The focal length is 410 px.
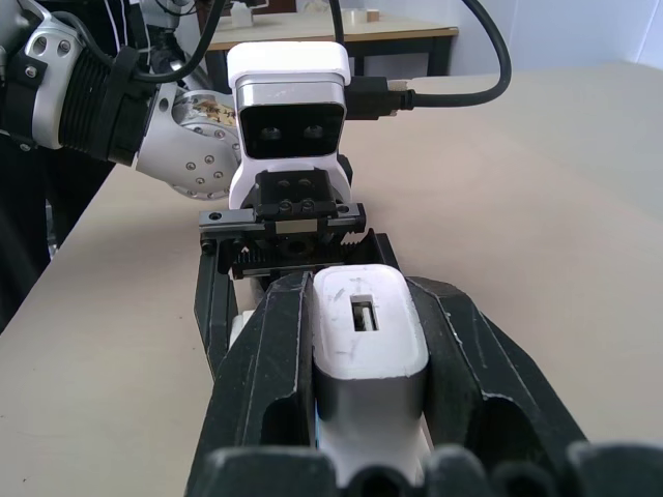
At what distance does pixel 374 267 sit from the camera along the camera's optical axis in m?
0.101

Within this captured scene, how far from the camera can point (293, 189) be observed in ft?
0.617

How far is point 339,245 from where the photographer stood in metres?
0.202

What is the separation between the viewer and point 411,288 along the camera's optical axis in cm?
9.4

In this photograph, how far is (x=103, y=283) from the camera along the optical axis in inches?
9.77

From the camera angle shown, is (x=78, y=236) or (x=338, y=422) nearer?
(x=338, y=422)

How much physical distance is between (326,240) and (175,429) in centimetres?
10.4

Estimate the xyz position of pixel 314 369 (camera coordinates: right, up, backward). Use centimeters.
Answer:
(-0.2, -2.3, -7.6)

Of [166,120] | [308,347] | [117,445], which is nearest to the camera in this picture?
[308,347]

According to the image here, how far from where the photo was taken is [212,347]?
149 mm

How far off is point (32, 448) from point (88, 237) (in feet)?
0.543

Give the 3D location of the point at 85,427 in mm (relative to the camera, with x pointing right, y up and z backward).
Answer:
(-100, -75, -168)

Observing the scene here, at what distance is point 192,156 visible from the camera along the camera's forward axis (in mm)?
238

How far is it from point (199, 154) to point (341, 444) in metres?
0.199

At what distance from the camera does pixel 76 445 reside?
0.161 m

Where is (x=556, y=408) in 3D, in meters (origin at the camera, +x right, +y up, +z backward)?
(0.034, -0.023, -0.059)

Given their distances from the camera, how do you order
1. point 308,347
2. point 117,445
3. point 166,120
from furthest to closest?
point 166,120
point 117,445
point 308,347

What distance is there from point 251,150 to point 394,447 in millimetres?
137

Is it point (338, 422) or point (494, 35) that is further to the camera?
point (494, 35)

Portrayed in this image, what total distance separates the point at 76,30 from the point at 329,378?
0.233 metres

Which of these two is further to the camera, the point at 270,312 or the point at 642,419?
the point at 642,419

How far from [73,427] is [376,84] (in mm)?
193

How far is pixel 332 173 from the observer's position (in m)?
0.201
